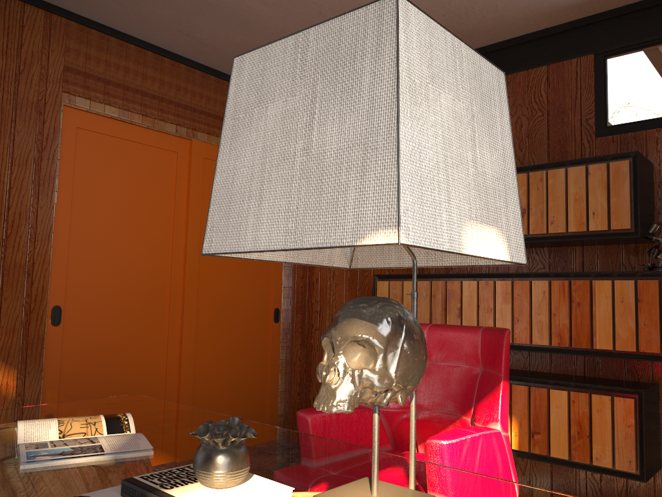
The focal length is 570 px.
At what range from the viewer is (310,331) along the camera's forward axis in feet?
13.7

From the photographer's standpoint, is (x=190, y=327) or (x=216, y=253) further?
(x=190, y=327)

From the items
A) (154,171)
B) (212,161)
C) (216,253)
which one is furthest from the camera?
(212,161)

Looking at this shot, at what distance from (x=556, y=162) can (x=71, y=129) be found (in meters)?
2.58

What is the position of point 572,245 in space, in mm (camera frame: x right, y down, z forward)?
(1249, -15, 2967)

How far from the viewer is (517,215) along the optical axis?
2.59 feet

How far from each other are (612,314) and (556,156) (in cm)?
96

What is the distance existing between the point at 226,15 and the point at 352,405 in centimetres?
290

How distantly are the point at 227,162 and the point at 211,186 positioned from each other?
320cm

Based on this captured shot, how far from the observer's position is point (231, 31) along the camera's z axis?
3324 millimetres

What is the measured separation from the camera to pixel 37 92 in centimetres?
301

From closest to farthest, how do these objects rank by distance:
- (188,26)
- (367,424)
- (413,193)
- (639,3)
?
(413,193) → (367,424) → (639,3) → (188,26)

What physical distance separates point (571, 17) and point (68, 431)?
3.04 m

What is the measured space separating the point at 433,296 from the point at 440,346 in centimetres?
90

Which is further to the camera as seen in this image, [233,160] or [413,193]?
[233,160]

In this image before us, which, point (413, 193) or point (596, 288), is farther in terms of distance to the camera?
point (596, 288)

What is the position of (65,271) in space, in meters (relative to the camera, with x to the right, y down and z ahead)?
(-1.45, 0.12, 3.12)

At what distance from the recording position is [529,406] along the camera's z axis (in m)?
2.80

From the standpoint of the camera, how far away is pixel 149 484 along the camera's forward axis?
102cm

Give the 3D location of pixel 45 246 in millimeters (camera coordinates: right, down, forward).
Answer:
(-1496, -8, 3005)

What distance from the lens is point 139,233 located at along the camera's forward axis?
11.4ft

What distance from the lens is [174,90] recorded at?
3.65 m

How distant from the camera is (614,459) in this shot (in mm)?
2538
